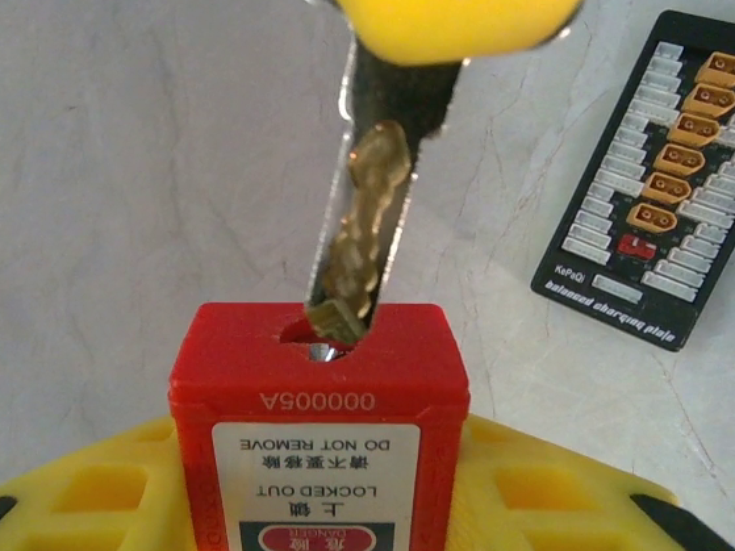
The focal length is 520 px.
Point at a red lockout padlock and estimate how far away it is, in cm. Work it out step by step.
Pixel: (314, 459)
Edges: (179, 432), (459, 432)
Apparent span = 459 - 179 = 280 px
Real span ~ 3.6 cm
Depth = focal length * real span / apparent span = 520 * 3.6 / 280 = 6.7 cm
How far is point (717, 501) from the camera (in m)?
0.227
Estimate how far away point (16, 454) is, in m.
0.386
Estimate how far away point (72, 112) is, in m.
0.391
